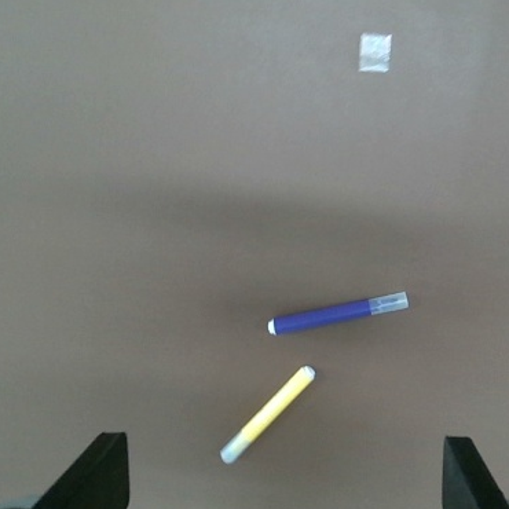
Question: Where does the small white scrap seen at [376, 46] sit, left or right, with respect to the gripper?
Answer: Going by the photo, right.

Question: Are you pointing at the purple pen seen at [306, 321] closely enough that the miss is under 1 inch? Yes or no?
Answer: no

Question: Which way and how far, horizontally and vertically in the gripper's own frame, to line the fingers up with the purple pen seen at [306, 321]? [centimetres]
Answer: It's 0.4 centimetres left and 3.9 centimetres down.

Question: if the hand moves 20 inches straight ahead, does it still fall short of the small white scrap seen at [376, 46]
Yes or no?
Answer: no

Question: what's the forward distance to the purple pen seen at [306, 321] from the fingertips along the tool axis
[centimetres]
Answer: That'd be 33.8 centimetres.

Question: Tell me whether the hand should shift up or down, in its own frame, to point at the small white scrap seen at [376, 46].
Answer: It's up.

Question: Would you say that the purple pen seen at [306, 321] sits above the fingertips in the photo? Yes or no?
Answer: Yes.

